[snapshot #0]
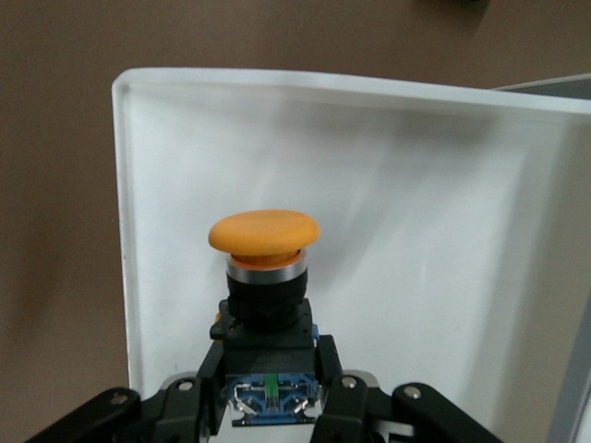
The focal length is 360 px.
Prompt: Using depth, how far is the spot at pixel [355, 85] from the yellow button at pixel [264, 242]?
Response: 7.6 cm.

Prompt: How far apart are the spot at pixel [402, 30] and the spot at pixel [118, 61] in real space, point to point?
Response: 28.7 cm.

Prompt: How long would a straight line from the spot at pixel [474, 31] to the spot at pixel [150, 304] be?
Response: 41.9 cm.

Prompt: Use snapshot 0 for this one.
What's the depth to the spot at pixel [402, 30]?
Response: 37.4 cm.

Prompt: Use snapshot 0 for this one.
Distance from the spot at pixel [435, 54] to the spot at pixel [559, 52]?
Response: 15.6 cm.

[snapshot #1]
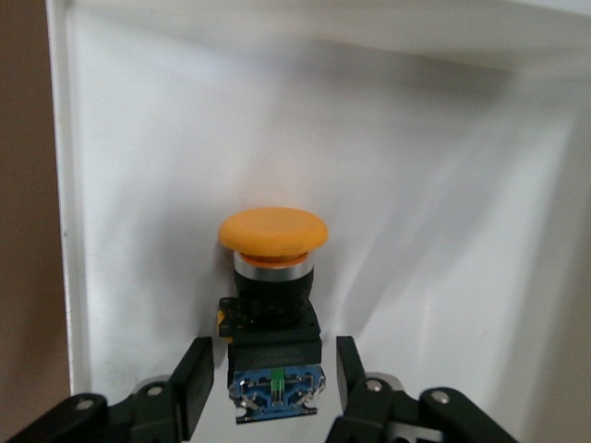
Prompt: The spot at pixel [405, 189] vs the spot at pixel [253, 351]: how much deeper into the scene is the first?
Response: 2.2 cm.

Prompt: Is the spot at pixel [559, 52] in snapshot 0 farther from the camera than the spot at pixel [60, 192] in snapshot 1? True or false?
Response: True.

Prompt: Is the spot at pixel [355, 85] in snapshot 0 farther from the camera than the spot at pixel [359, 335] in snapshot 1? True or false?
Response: False.

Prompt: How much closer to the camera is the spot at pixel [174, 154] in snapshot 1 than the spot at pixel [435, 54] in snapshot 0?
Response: 25.2 cm.

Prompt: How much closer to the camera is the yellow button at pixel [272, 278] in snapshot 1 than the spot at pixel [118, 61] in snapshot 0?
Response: 20.9 cm.

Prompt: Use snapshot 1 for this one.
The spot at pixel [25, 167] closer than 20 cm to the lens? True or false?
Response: True.

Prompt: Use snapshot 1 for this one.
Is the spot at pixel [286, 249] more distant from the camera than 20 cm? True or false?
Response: False.

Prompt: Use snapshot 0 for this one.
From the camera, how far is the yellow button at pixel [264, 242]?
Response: 12.3 cm.

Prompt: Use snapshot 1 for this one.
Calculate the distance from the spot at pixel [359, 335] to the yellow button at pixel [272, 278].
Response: 6.9 cm.

